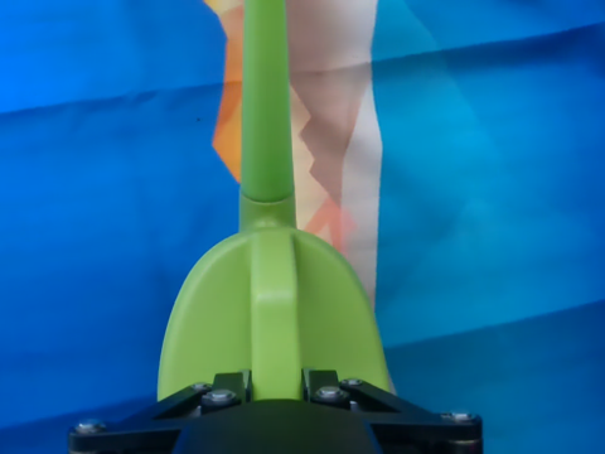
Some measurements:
Quick check: how far is the spot at (149, 347) from the spot at (13, 120)?
1. 20.3 centimetres
2. 13.6 centimetres
1.
Quick check: how far is the spot at (44, 207) from the spot at (178, 130)?
1. 6.6 centimetres
2. 11.7 centimetres
3. 20.9 centimetres
2.
Quick check: how far is the spot at (424, 320) from the spot at (86, 396)?
1. 26.4 centimetres
2. 40.2 centimetres
1.
Report the depth value at the spot at (576, 409).
1. 100.3 centimetres
2. 45.8 centimetres
2.
I need to know: is the spot at (424, 320) over 30 centimetres from the camera?
1. No
2. Yes
2.
Could you estimate how far the spot at (13, 120) is from the camera?
1. 43.2 centimetres
2. 63.5 centimetres
1.
